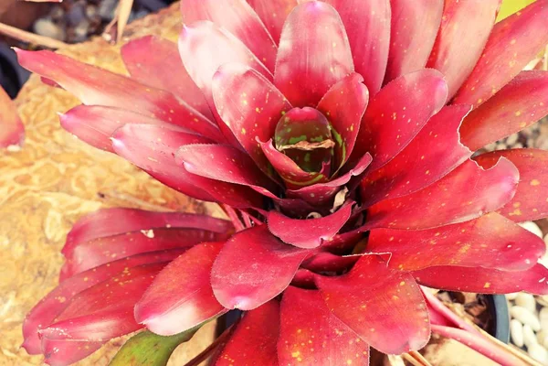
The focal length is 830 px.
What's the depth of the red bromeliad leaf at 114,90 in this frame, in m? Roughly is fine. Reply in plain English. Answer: That's 0.67 meters.
